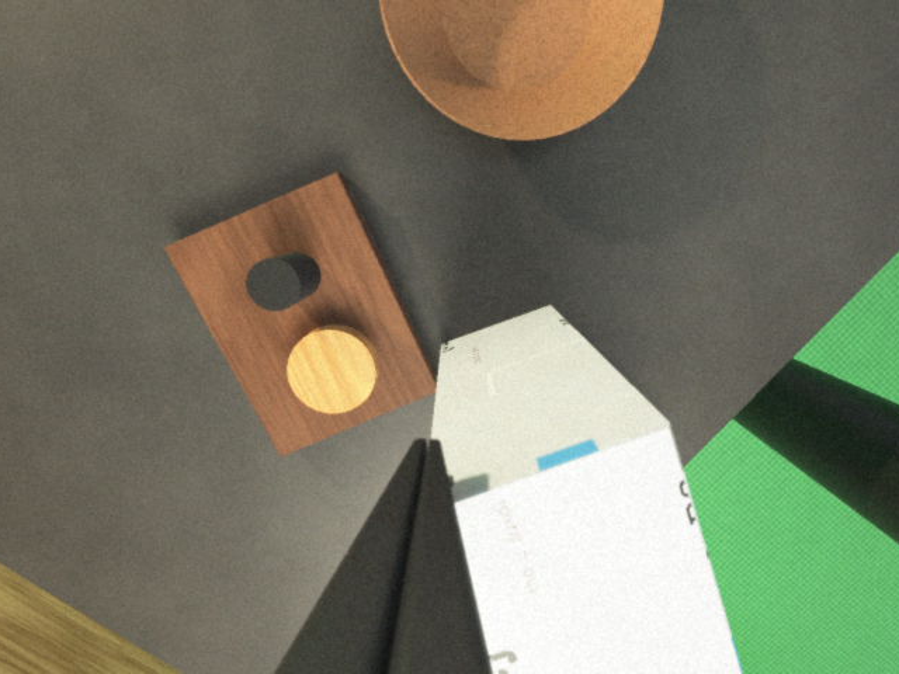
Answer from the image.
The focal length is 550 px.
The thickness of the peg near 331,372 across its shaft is 41 mm.
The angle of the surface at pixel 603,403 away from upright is 0 deg.
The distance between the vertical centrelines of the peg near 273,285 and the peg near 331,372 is 47 mm.
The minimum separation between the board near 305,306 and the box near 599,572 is 8 mm.
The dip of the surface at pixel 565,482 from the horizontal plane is 0 deg.
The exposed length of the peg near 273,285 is 36 mm.
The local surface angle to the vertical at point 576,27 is 90 deg.
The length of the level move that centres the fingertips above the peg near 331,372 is 55 mm.
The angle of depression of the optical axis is 77 deg.
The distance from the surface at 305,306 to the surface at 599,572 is 187 mm.
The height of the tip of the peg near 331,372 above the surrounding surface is 12 mm.
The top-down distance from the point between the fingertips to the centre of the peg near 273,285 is 73 mm.
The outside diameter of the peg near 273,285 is 22 mm.
